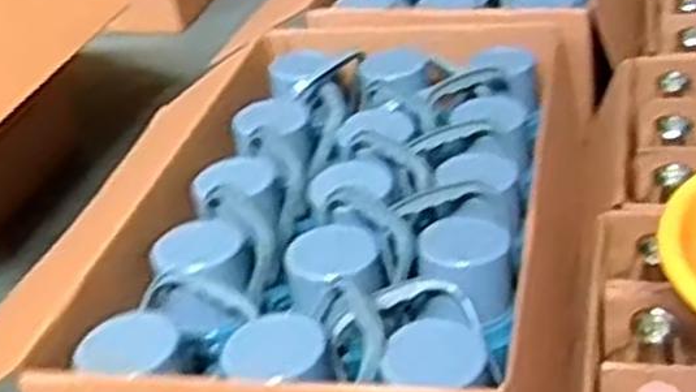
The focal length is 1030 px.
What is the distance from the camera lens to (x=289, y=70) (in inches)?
52.29

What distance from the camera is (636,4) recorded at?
1.502 metres

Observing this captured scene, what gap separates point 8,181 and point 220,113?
0.624 meters

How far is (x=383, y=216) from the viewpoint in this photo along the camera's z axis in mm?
1012

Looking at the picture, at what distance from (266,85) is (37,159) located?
65.2 cm

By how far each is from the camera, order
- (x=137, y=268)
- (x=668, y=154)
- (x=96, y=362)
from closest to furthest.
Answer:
1. (x=96, y=362)
2. (x=137, y=268)
3. (x=668, y=154)

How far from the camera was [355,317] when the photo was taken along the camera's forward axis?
903 mm

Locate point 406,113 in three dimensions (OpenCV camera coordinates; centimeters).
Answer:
(6.8, -9.5, 119.0)

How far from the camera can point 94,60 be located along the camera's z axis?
6.595 feet

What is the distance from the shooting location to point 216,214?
1.087 m

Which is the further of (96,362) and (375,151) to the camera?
(375,151)

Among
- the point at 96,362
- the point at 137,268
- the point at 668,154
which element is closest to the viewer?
the point at 96,362

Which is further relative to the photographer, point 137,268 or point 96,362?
point 137,268

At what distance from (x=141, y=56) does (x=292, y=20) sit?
2.445ft

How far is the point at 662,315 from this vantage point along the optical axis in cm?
94.4

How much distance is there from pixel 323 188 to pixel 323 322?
0.651 ft

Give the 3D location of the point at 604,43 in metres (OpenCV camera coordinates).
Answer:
(0.342, -0.203, 1.343)

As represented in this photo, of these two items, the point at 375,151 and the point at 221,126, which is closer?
the point at 375,151

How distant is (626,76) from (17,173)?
3.368 ft

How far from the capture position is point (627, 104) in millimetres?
1304

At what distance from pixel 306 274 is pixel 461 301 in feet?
0.493

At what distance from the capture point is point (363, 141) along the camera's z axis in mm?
1160

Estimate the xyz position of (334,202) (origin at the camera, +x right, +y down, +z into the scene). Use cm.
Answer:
(-1.2, 0.6, 105.4)
